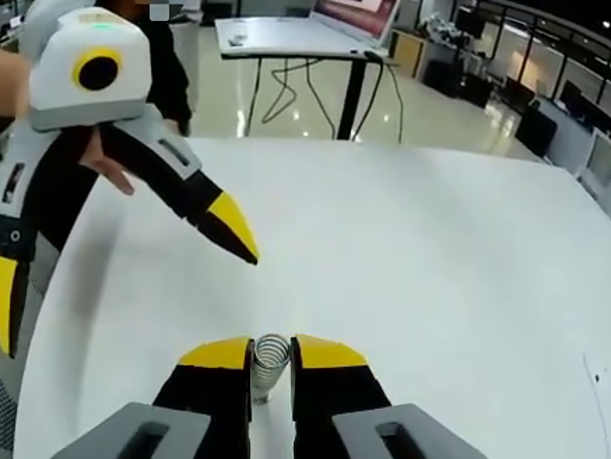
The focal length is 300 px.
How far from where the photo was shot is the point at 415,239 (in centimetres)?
32.4

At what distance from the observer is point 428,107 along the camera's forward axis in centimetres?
366.0

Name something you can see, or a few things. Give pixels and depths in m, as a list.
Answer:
- spring (271, 356): 0.120 m

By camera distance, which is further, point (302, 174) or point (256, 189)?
point (302, 174)

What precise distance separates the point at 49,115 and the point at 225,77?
3.368 metres

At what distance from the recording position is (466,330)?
242mm

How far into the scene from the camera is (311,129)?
2297mm

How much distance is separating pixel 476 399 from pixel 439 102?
15.552ft

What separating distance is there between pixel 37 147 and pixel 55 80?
0.043m

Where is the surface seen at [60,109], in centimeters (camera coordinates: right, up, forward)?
(-12.0, 5.9, 10.1)

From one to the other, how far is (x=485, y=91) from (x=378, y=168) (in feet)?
17.511

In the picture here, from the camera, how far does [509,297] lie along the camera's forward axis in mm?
279

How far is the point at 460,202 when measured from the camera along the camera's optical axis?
399mm

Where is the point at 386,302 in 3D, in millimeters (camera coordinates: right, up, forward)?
(74, -66, 256)

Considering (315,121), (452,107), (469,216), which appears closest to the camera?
(469,216)

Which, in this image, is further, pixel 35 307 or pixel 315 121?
pixel 315 121

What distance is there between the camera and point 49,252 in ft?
0.689

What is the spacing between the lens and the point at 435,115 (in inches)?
134.67
